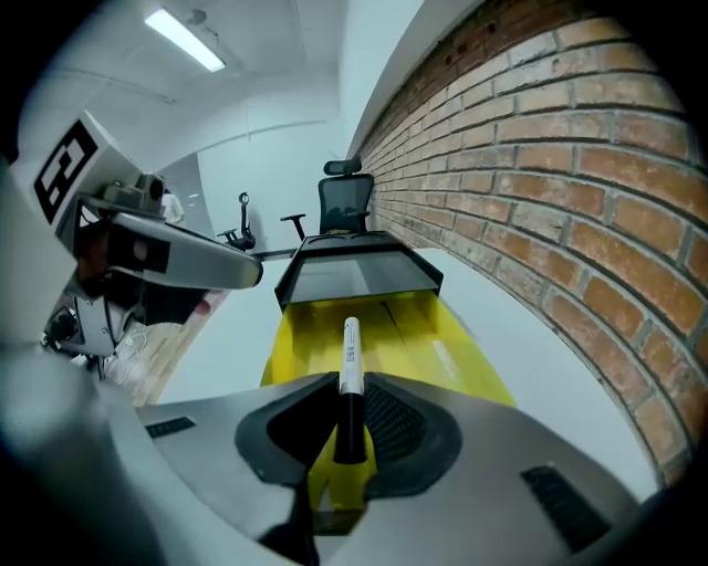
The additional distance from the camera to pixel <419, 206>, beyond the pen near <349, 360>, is 19.3in.
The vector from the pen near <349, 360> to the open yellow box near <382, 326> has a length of 4.2in.
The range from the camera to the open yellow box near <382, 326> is 8.8in.
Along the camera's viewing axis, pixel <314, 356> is 7.3in out.
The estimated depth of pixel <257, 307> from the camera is 11.0in.
